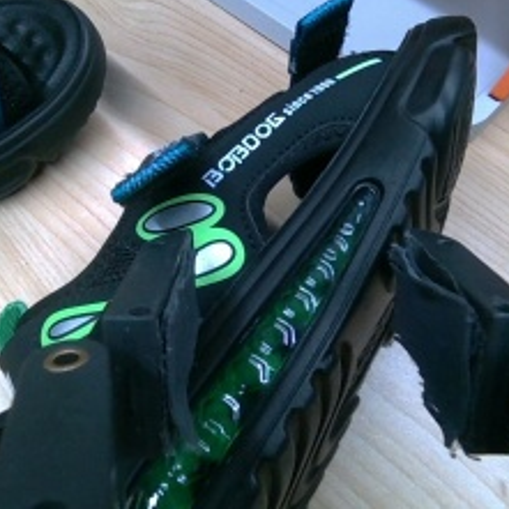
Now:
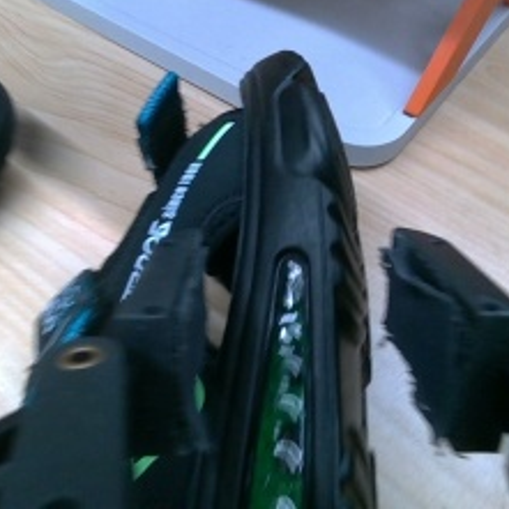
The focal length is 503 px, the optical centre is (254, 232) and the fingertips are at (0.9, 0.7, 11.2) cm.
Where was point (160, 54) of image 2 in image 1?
[243, 8]
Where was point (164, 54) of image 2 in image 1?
[248, 8]
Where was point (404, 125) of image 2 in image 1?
[489, 108]
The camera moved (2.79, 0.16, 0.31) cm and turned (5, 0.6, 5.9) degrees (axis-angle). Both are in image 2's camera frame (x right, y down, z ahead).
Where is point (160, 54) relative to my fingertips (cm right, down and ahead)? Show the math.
Same point in image 1: (243, 8)
Lens distortion: small
With the camera's turn undone = (243, 8) rotated by (-5, -0.6, -5.9) degrees = (218, 61)
Shift in x = 218 - 160 = 58 px
Pixels from centre = 218 - 254 = -36 px
Depth = (focal length * move right - pixels from centre * move ahead) / shift = (503 * 2.79 - (-36) * 0.31) / 58 = (1403.37 - (-11.16)) / 58 = 1414.53 / 58 = 24.4 cm
Right of the camera = (x - centre x) * depth / focal length = (160 - 254) * 24.4 / 503 = -4.6 cm
Down from the camera = (y - centre y) * depth / focal length = (54 - 232) * 24.4 / 503 = -8.6 cm
From the fingertips = (right, down, depth) - fingertips = (-4.6, -8.6, 24.4) - (0.9, 0.7, 11.2) = (-5.5, -9.3, 13.2) cm
If I closed now, would that point be between the fingertips? no
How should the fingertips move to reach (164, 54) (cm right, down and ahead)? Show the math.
Same point in image 1: (248, 8)
Lens distortion: small
With the camera's turn undone = (248, 8) rotated by (-5, -0.6, -5.9) degrees = (223, 61)
Shift in x = 223 - 164 = 59 px
Pixels from centre = 223 - 254 = -31 px
Depth = (focal length * move right - pixels from centre * move ahead) / shift = (503 * 2.79 - (-31) * 0.31) / 59 = (1403.37 - (-9.61)) / 59 = 1412.98 / 59 = 23.9 cm
Right of the camera = (x - centre x) * depth / focal length = (164 - 254) * 23.9 / 503 = -4.3 cm
Down from the camera = (y - centre y) * depth / focal length = (54 - 232) * 23.9 / 503 = -8.5 cm
From the fingertips = (right, down, depth) - fingertips = (-4.3, -8.5, 23.9) - (0.9, 0.7, 11.2) = (-5.2, -9.2, 12.7) cm
If I closed now, would that point be between the fingertips? no
